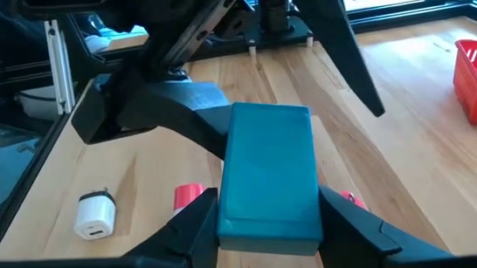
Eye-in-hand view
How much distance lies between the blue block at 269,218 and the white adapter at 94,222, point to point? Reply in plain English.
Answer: The straight-line distance between the blue block at 269,218 and the white adapter at 94,222 is 0.222 meters.
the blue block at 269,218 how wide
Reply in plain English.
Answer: Measured across, the blue block at 269,218 comes to 0.032 meters.
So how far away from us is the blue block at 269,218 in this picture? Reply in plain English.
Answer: The blue block at 269,218 lies at roughly 0.090 meters from the camera.
